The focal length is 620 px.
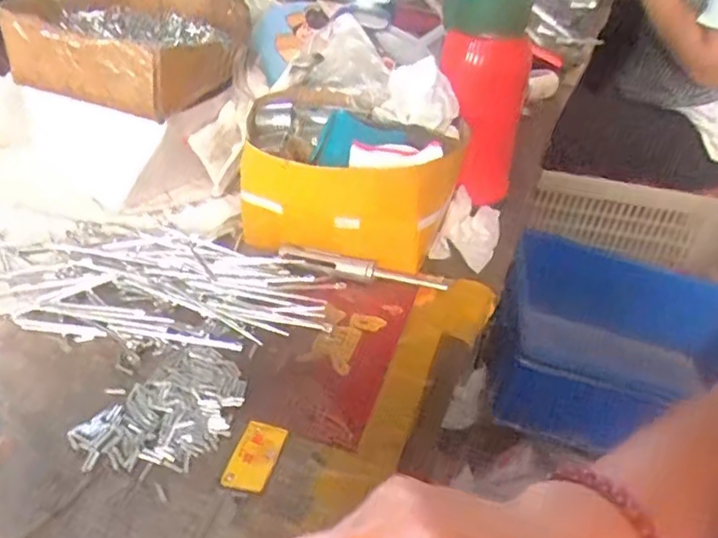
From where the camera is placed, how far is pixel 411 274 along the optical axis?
49.5 cm

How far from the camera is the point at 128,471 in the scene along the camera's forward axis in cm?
34.1

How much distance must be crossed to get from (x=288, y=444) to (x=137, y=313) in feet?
0.506

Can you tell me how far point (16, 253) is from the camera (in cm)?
48.3

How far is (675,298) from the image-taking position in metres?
1.023

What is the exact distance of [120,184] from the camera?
0.554m

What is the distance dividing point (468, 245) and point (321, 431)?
0.737 feet

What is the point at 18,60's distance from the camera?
504 millimetres

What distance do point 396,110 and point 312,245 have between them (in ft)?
0.435

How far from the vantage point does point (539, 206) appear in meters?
1.321

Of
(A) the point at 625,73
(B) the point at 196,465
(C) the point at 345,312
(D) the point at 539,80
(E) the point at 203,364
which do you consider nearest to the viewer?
(B) the point at 196,465

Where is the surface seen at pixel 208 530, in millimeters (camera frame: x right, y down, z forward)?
(-77, 133, 316)

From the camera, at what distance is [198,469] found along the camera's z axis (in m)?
0.345

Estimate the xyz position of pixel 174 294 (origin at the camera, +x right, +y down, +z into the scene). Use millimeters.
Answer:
(-132, 18, 444)

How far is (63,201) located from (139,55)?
0.181 metres

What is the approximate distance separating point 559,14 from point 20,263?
105.5 centimetres

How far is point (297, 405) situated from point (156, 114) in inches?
10.26

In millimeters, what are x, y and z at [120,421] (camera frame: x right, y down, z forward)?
(-142, 90, 369)

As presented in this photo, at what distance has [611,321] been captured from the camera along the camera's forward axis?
1.042 metres

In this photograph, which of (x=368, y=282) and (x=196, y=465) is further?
(x=368, y=282)

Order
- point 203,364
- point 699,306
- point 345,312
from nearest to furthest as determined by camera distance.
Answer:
point 203,364
point 345,312
point 699,306

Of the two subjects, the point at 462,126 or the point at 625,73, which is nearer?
the point at 462,126

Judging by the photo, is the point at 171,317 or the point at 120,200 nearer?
the point at 171,317
